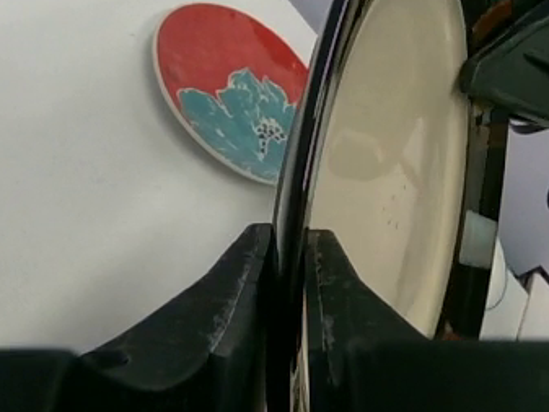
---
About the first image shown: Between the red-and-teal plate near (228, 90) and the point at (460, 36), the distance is 0.418 meters.
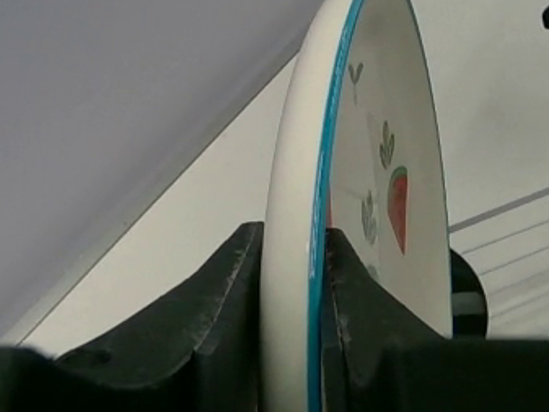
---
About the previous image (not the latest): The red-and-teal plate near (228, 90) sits 0.631 meters from the camera.
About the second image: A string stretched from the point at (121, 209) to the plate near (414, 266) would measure 0.531 meters.
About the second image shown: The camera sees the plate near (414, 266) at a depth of 0.256 meters.
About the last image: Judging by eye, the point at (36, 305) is 0.674 meters from the camera.
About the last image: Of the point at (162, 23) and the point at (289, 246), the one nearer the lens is the point at (289, 246).
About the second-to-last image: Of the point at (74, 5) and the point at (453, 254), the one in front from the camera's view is the point at (453, 254).
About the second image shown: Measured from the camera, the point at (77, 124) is 0.650 meters away.
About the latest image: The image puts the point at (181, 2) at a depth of 0.699 meters.
